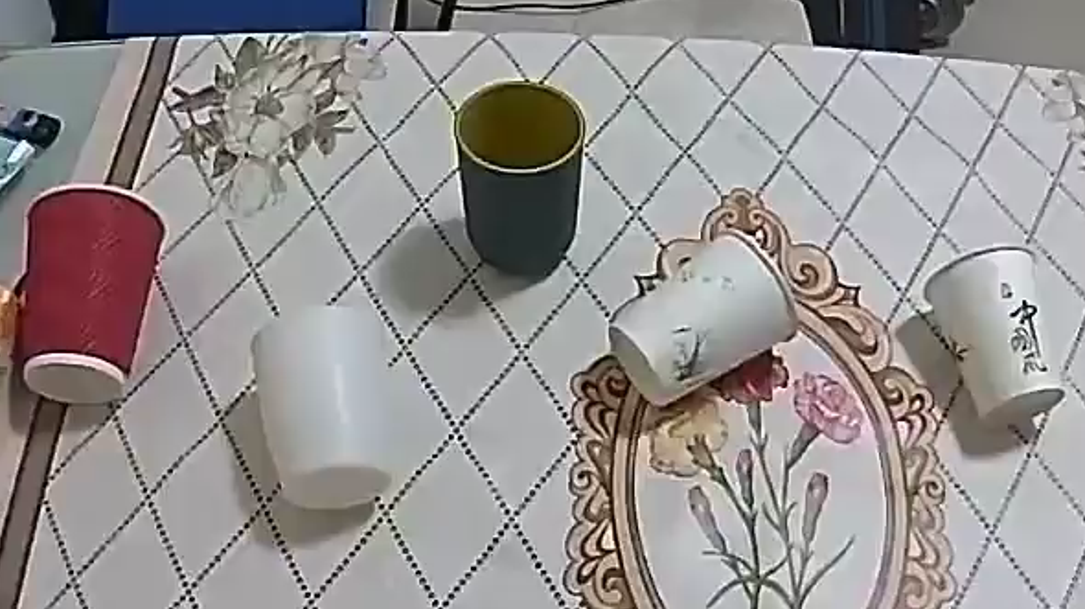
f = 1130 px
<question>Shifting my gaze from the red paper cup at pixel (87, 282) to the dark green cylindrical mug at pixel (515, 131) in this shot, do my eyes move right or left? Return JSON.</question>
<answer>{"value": "right"}</answer>
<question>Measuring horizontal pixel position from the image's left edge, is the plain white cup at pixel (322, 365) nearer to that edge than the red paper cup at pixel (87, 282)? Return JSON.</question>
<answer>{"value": "no"}</answer>
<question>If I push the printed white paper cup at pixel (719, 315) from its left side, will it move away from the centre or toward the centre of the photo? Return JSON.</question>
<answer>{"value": "away from the centre"}</answer>
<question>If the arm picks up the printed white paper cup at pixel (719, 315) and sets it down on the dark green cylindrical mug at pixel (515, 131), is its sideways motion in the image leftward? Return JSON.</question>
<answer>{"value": "yes"}</answer>
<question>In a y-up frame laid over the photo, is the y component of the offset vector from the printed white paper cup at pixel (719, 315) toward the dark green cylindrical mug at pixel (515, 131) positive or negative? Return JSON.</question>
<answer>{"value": "positive"}</answer>
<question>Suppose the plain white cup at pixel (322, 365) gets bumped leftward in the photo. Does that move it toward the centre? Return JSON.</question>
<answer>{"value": "no"}</answer>
